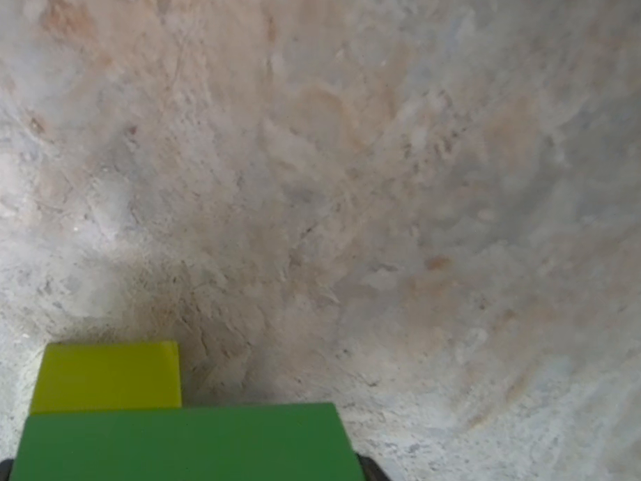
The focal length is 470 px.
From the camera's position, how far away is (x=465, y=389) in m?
0.141

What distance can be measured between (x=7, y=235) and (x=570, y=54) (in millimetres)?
112

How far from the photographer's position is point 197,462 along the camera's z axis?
3.15 inches

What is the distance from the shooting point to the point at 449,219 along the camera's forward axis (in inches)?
4.42

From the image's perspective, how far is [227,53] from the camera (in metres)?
0.080

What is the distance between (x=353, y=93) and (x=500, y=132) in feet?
0.104

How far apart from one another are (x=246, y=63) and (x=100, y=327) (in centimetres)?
6.2

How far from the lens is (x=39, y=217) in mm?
81

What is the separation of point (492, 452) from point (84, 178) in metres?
0.135

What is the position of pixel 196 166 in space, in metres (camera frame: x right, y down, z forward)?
(-0.024, -0.013, 0.087)

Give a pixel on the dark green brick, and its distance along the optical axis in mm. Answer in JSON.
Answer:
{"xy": [184, 463], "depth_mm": 79}

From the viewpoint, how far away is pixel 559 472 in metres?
0.170

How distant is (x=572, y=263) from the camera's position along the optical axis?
0.129 meters

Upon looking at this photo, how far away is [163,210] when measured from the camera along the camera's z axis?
89 millimetres

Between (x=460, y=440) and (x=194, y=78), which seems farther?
(x=460, y=440)

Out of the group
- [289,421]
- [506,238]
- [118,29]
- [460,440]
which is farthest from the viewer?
[460,440]

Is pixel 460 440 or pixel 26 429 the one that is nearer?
pixel 26 429

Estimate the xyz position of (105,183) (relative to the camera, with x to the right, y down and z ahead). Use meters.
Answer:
(-0.041, -0.010, 0.083)
